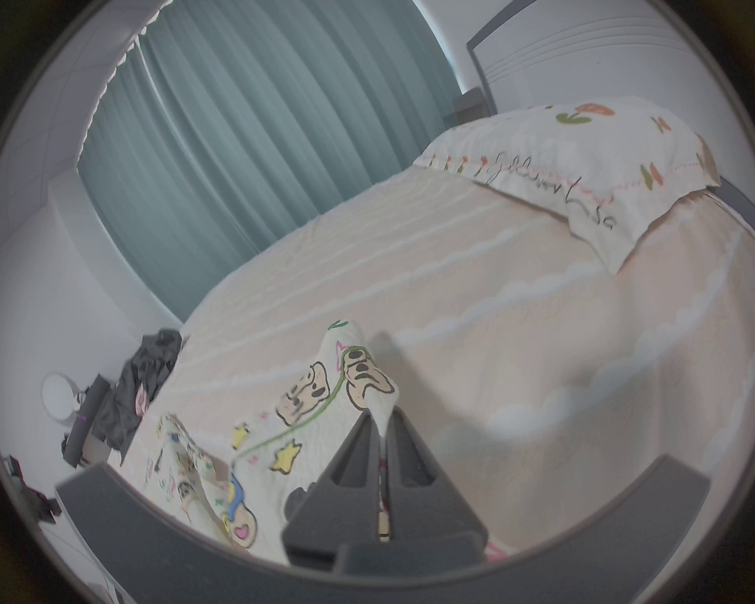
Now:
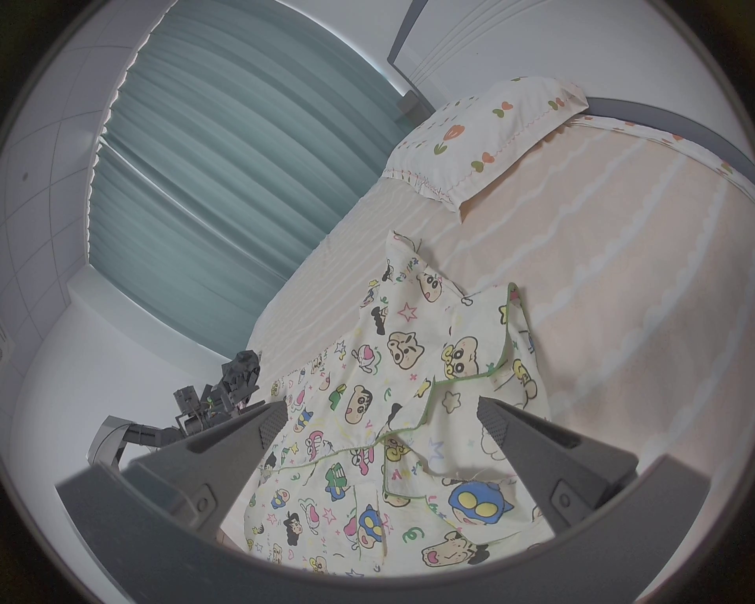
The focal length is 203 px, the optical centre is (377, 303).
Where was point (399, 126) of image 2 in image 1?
[445, 124]
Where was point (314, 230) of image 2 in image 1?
[308, 206]
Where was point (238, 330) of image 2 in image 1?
[193, 290]
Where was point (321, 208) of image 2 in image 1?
[326, 184]
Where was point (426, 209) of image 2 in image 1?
[506, 212]
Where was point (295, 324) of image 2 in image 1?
[226, 324]
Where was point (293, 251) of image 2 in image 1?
[277, 222]
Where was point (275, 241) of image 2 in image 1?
[261, 204]
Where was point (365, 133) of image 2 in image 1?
[405, 119]
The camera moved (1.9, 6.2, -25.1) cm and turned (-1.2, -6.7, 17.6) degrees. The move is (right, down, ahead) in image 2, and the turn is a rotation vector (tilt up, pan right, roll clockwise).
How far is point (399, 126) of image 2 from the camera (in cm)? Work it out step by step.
Same point in image 1: (445, 124)
Lens distortion: too large to triangulate
Depth ~ 112.0 cm
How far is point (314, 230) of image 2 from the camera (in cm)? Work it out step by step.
Same point in image 1: (308, 206)
Lens distortion: too large to triangulate
Depth ~ 148.5 cm
